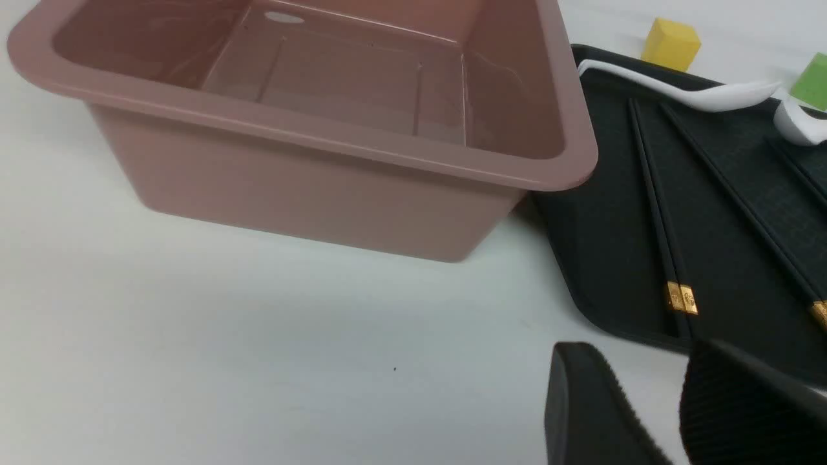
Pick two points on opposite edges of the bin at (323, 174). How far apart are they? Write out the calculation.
Physical span ≈ 19.7 cm
Edges: (100, 131), (592, 131)
Span in pixels = 592 - 100 = 492 px
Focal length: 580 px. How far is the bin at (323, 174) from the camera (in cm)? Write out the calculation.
Depth = focal length · physical span / span in pixels = 580 · 19.7 / 492 = 23.2 cm
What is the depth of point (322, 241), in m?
0.287
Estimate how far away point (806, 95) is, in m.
0.552
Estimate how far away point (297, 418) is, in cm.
22.3
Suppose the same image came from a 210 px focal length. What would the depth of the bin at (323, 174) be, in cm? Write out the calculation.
Depth = focal length · physical span / span in pixels = 210 · 19.7 / 492 = 8.4 cm
